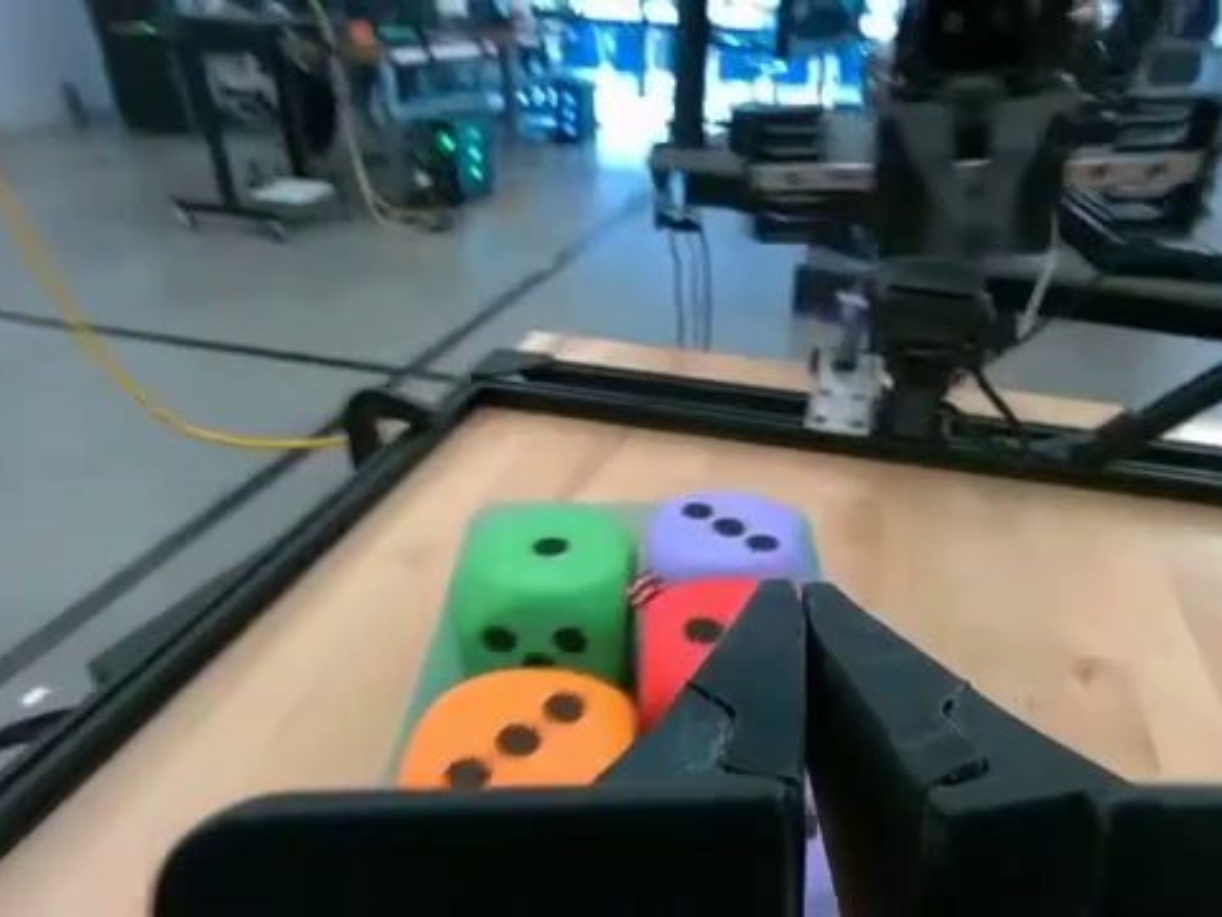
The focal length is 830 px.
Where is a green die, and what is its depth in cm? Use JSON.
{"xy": [538, 612], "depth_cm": 37.2}
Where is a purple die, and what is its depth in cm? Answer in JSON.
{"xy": [719, 533], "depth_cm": 42.0}
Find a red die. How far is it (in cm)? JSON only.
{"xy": [691, 612], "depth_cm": 36.4}
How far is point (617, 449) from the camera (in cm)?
66.3
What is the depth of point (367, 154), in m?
4.560
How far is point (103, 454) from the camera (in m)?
2.247
